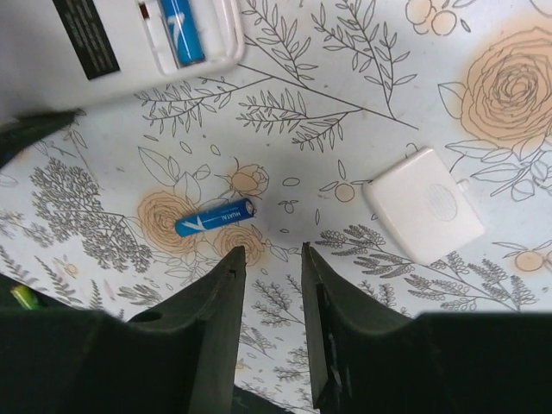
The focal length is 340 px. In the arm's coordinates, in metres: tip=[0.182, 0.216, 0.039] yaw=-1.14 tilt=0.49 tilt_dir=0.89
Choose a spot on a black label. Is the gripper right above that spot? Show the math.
Black label: at (79, 15)
Spot straight below the gripper: (286, 226)
Error right in the image ≈ -0.079 m
Error up in the image ≈ 0.095 m
Image right, in the arm's axes = (cos(yaw), sin(yaw)) = (cos(-1.14), sin(-1.14)) = (0.418, -0.909)
Image up, in the arm's axes = (-sin(yaw), cos(yaw)) = (0.909, 0.418)
Move = error right × image right + error up × image up = -0.079 × (0.418, -0.909) + 0.095 × (0.909, 0.418) = (0.053, 0.112) m
New position = tip + move = (0.182, 0.216) + (0.053, 0.112) = (0.235, 0.328) m
Length of the move = √(0.053² + 0.112²) = 0.124 m
Lined up (within 0.02 m)? 0.124 ≥ 0.02, so no
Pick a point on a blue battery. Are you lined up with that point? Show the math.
Blue battery: at (240, 210)
Spot straight below the gripper: (286, 226)
Error right in the image ≈ -0.021 m
Error up in the image ≈ 0.009 m
Image right, in the arm's axes = (cos(yaw), sin(yaw)) = (cos(-1.14), sin(-1.14)) = (0.418, -0.909)
Image up, in the arm's axes = (-sin(yaw), cos(yaw)) = (0.909, 0.418)
Move = error right × image right + error up × image up = -0.021 × (0.418, -0.909) + 0.009 × (0.909, 0.418) = (-0.001, 0.023) m
New position = tip + move = (0.182, 0.216) + (-0.001, 0.023) = (0.181, 0.239) m
Length of the move = √((-0.001)² + 0.023²) = 0.023 m
Lined up (within 0.02 m)? 0.023 ≥ 0.02, so no
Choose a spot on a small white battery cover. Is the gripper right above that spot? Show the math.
Small white battery cover: at (417, 198)
Spot straight below the gripper: (286, 226)
Error right in the image ≈ 0.059 m
Error up in the image ≈ 0.023 m
Image right, in the arm's axes = (cos(yaw), sin(yaw)) = (cos(-1.14), sin(-1.14)) = (0.418, -0.909)
Image up, in the arm's axes = (-sin(yaw), cos(yaw)) = (0.909, 0.418)
Move = error right × image right + error up × image up = 0.059 × (0.418, -0.909) + 0.023 × (0.909, 0.418) = (0.046, -0.044) m
New position = tip + move = (0.182, 0.216) + (0.046, -0.044) = (0.228, 0.172) m
Length of the move = √(0.046² + (-0.044)²) = 0.064 m
Lined up (within 0.02 m)? 0.064 ≥ 0.02, so no
